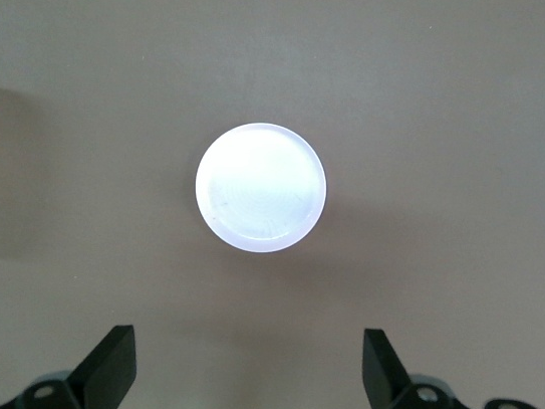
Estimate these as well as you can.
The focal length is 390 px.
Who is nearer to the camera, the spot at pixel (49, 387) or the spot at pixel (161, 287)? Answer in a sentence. That would be the spot at pixel (49, 387).
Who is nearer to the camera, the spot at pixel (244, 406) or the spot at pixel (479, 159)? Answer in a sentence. That would be the spot at pixel (479, 159).
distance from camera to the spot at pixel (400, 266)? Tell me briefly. 578 mm from the camera.
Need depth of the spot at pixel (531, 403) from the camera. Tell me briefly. Maybe 605 mm.
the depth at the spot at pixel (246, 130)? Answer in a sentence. Its depth is about 544 mm.
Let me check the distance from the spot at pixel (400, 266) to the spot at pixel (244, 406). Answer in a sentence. That's roughly 337 mm.
